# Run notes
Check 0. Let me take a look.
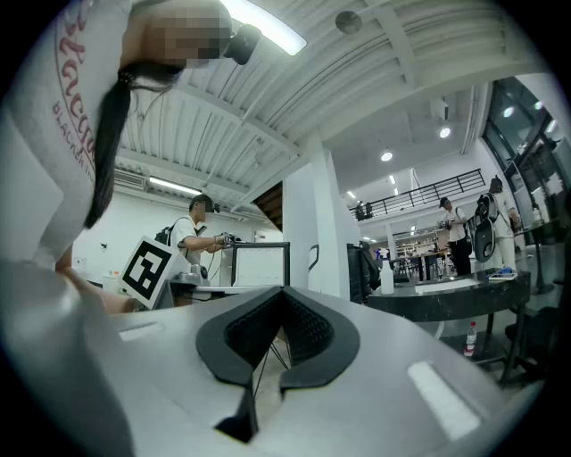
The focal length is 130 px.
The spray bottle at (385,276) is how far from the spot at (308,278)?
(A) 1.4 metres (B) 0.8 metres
(A)
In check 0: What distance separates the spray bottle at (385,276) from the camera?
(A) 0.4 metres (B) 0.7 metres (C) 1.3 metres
(B)
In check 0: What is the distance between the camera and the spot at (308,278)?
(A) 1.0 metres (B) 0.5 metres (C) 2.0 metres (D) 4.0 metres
(C)
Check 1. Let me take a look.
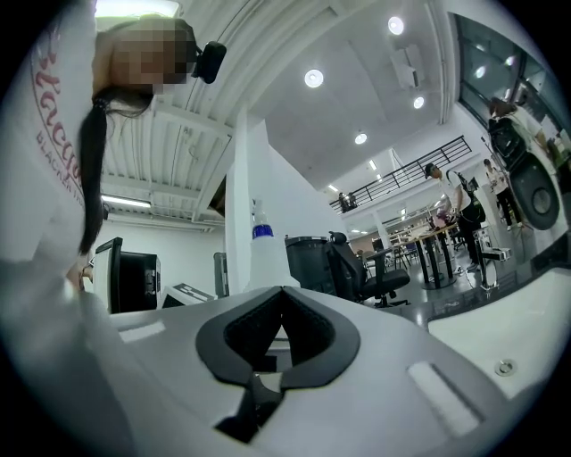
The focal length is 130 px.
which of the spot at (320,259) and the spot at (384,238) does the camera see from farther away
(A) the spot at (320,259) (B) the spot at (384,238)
(B)
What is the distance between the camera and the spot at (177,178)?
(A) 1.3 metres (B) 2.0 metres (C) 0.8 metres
(B)
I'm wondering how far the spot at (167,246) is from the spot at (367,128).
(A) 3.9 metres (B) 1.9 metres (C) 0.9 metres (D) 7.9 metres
(D)
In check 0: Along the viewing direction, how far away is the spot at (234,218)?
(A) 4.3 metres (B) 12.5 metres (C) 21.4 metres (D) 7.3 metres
(A)
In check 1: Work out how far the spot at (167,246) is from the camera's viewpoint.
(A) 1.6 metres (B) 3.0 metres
(B)
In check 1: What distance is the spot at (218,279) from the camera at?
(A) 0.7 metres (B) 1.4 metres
(B)
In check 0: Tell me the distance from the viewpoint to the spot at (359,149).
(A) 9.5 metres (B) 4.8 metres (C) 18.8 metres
(B)
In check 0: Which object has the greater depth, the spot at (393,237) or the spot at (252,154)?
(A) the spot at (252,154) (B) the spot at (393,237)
(B)
